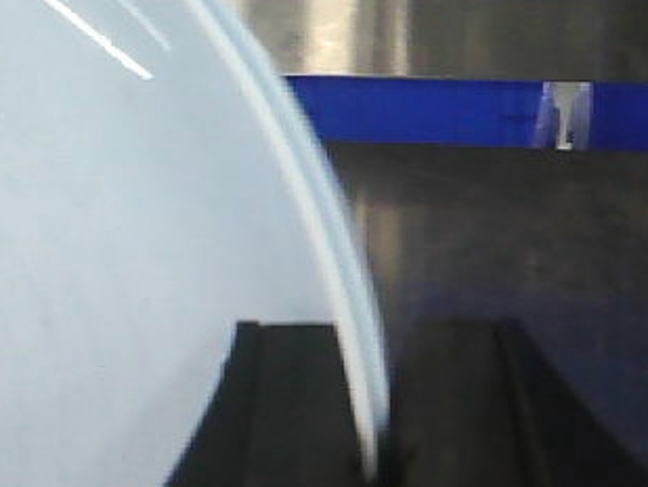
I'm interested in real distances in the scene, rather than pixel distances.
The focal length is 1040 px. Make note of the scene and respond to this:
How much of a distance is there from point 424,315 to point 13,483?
0.32 meters

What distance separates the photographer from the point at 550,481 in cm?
8.7

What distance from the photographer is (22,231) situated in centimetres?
16.7

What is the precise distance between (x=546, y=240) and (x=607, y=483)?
0.45m

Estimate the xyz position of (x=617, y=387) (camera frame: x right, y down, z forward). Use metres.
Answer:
(0.118, 0.057, 0.423)

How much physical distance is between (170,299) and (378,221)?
0.41 meters

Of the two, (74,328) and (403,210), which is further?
(403,210)

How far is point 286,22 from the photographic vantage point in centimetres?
62.1

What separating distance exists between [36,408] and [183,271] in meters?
0.04

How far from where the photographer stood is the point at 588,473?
0.289 feet

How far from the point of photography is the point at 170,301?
0.16 meters

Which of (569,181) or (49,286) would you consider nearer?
(49,286)

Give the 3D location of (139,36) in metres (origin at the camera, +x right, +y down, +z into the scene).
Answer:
(-0.026, -0.029, 0.144)

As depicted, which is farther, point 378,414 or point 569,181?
point 569,181

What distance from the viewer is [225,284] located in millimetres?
149

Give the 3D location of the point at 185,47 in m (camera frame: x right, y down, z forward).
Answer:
(-0.018, -0.026, 0.134)

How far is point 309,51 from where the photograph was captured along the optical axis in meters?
0.63

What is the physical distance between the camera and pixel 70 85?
15.8cm

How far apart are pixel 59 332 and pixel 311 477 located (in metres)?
0.08

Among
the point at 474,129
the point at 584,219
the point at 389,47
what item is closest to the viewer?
the point at 584,219

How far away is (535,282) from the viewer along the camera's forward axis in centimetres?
49.8

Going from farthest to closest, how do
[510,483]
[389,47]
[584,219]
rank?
[389,47], [584,219], [510,483]

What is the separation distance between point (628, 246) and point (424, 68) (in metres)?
0.17
